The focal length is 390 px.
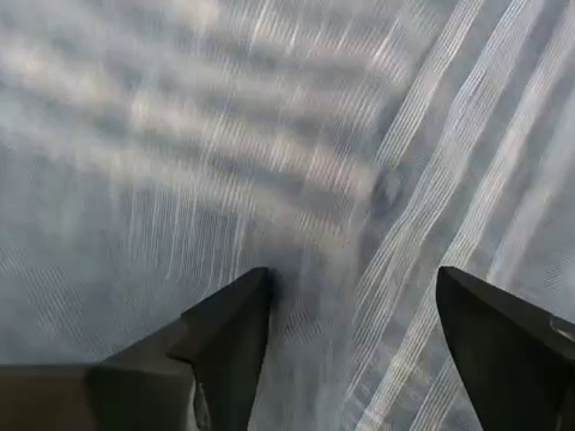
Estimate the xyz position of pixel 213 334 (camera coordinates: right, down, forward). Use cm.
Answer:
(-1.3, 2.1, 6.8)

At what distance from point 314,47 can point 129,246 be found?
7.8 centimetres

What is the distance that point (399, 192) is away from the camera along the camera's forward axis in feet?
0.368

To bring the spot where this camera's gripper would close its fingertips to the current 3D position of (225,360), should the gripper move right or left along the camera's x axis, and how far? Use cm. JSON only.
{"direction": "left", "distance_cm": 3.0}

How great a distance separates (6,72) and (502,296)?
0.140 m

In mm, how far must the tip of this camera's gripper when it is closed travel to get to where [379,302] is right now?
10

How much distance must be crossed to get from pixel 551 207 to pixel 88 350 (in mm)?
147

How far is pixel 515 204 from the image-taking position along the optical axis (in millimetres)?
117

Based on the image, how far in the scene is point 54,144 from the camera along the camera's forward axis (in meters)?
0.114

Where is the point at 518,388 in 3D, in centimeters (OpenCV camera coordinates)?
(4.2, 3.1, 6.6)

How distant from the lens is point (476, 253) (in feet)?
0.379

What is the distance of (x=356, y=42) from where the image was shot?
0.112m

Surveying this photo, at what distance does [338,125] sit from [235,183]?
0.034 meters

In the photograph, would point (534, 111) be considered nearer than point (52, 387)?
No

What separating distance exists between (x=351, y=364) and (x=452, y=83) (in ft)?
0.291

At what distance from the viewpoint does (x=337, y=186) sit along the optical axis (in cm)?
11.1

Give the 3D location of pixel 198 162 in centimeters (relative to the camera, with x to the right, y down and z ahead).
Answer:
(-2.5, -1.5, 11.3)

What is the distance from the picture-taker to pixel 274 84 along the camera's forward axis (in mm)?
112

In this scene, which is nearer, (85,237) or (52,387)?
(52,387)

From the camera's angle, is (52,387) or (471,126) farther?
(471,126)

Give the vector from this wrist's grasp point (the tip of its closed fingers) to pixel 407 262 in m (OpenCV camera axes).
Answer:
(0.017, -0.006, 0.004)

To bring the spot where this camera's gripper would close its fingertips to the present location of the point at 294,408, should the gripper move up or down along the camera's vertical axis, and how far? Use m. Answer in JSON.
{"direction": "down", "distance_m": 0.034}

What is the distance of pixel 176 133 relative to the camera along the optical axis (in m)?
0.113

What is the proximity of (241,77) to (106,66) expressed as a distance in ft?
0.124

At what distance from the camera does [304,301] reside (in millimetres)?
111
